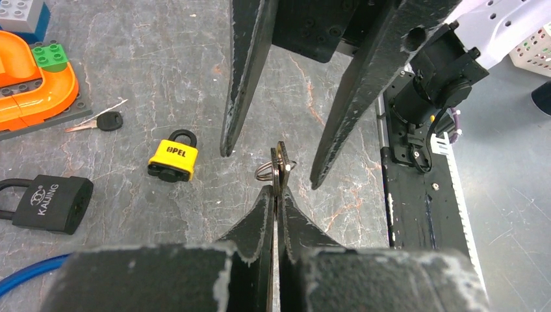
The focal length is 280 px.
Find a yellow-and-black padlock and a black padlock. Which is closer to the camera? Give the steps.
Yellow-and-black padlock: at (171, 164), depth ≈ 31.3 cm
Black padlock: at (52, 207), depth ≈ 26.8 cm
Depths: 26.8 < 31.3
Closer to the camera: black padlock
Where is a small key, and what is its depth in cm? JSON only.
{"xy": [108, 123], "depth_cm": 34.3}
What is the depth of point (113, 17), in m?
0.431
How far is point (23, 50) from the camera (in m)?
0.340
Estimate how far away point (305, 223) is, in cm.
9.4
